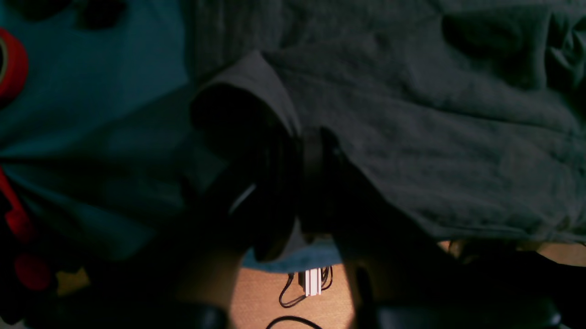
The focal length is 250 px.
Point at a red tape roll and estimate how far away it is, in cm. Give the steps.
Position in the image: (11, 69)
Edge pixels: (14, 36), (14, 98)
Apparent size = 98 - 36 = 62 px
True size ≈ 3.4 cm
Distance from the camera = focal length * true size / apparent size = 250 * 3.4 / 62 = 13.7 cm
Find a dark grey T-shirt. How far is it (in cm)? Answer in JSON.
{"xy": [435, 137], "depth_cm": 17.0}
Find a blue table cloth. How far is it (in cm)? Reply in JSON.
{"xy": [100, 114], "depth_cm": 14.6}
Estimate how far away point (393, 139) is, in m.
0.165
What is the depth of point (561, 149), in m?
0.189
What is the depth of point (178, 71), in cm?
15.2
